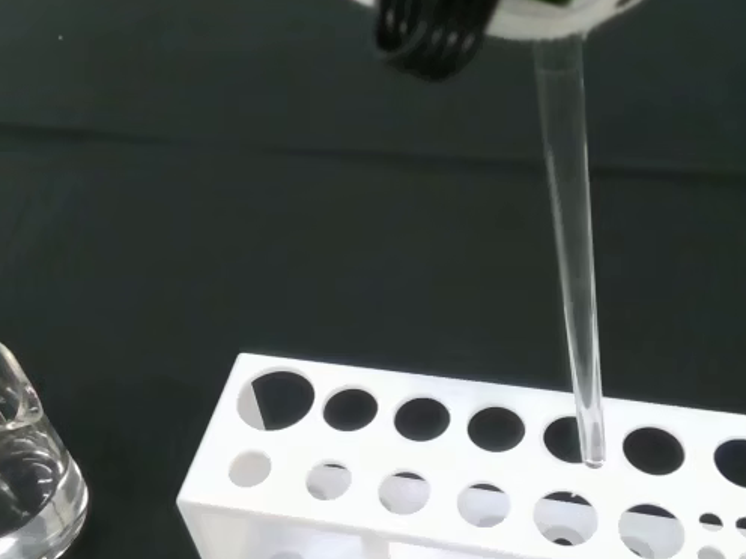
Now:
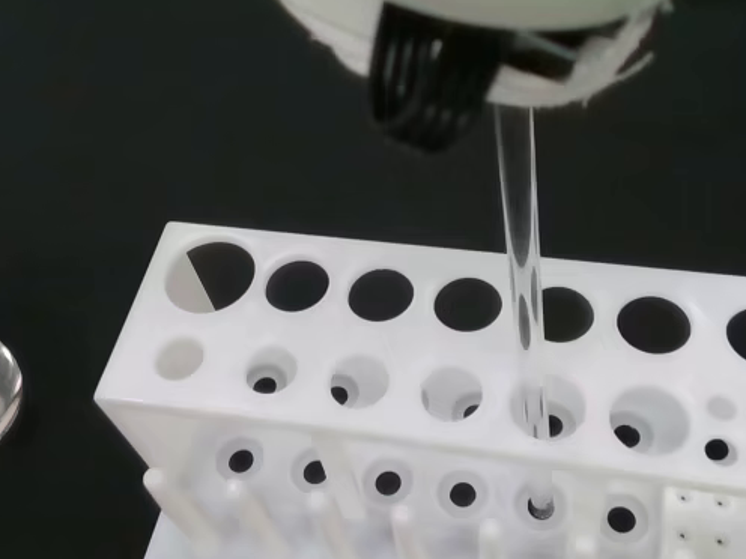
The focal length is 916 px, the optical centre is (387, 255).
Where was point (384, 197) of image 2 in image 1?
[412, 341]
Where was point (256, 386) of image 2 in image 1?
[315, 495]
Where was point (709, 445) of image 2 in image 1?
[701, 553]
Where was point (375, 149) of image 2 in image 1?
[404, 299]
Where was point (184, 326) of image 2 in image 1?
[254, 441]
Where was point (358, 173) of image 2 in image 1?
[390, 319]
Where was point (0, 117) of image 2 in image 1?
[74, 263]
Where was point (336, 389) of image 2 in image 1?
[383, 499]
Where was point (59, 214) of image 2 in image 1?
[124, 348]
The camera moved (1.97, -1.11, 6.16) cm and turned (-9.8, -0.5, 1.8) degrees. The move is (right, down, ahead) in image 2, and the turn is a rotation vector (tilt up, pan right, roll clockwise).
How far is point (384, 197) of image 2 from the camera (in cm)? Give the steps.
Same point in image 1: (412, 341)
Lens distortion: small
With the camera's turn undone = (412, 341) rotated by (9.8, 0.5, -1.8) degrees = (420, 183)
Shift in x = 420 - 384 = 36 px
Pixels from centre = 420 - 387 = 33 px
Depth = (focal length * move right - pixels from centre * move ahead) / shift = (916 * 1.97 - 33 * 6.16) / 36 = (1804.52 - 203.28) / 36 = 1601.24 / 36 = 44.5 cm
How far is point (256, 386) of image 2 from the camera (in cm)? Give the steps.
Same point in image 1: (315, 495)
Lens distortion: small
With the camera's turn undone = (315, 495) rotated by (9.8, 0.5, -1.8) degrees = (330, 335)
Shift in x = 330 - 256 = 74 px
Pixels from centre = 330 - 387 = -57 px
Depth = (focal length * move right - pixels from centre * move ahead) / shift = (916 * 1.97 - (-57) * 6.16) / 74 = (1804.52 - (-351.12)) / 74 = 2155.64 / 74 = 29.1 cm
